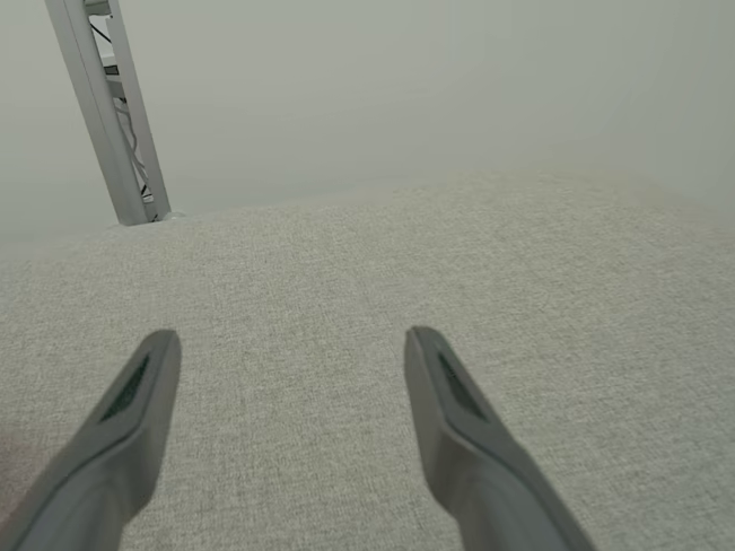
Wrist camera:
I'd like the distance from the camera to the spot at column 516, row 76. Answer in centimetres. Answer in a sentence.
The spot at column 516, row 76 sits 69 centimetres from the camera.

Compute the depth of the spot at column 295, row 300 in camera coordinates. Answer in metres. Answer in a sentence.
The spot at column 295, row 300 lies at roughly 0.27 metres from the camera.

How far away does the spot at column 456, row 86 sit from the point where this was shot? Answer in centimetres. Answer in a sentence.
Relative to the camera, the spot at column 456, row 86 sits at a depth of 68 centimetres.

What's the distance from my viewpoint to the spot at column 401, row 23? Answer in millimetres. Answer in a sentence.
The estimated depth of the spot at column 401, row 23 from the camera is 631 millimetres.

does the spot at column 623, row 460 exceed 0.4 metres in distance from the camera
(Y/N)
N.

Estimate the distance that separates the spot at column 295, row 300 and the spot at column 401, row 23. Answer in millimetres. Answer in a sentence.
The distance of the spot at column 295, row 300 from the spot at column 401, row 23 is about 465 millimetres.

